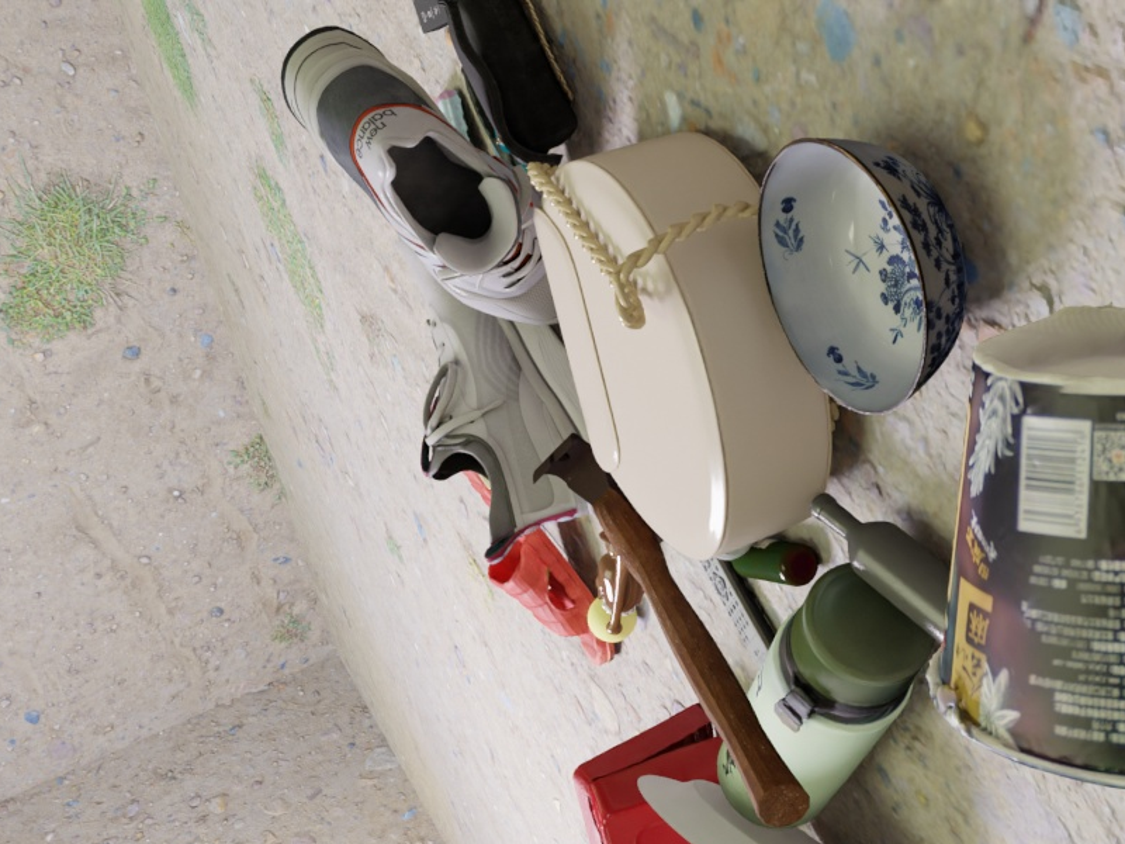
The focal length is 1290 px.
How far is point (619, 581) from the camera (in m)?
0.95
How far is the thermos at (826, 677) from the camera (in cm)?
70.9
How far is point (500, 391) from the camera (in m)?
0.85
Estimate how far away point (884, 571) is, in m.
0.59
